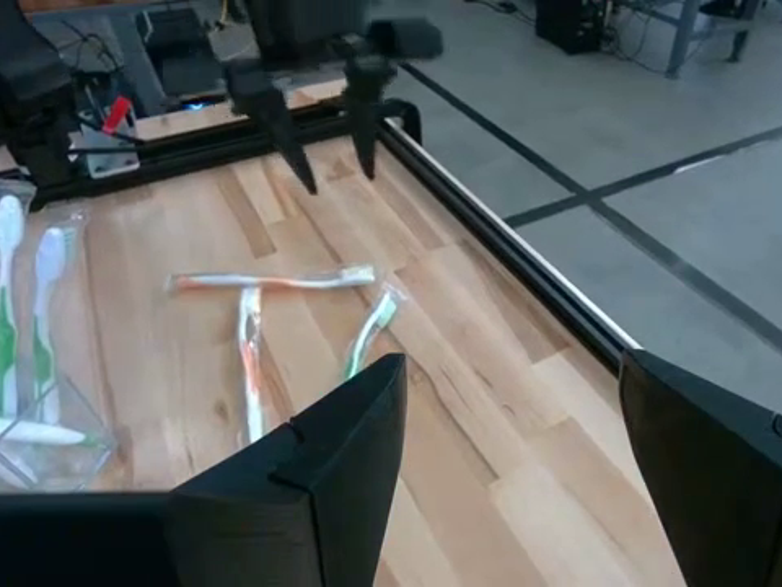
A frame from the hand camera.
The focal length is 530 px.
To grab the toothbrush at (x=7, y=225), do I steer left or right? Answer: Relative to the gripper, the toothbrush at (x=7, y=225) is on the left.
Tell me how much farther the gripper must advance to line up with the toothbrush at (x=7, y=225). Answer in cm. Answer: The fingertips would draw even with the toothbrush at (x=7, y=225) after a forward move of 20.8 cm.
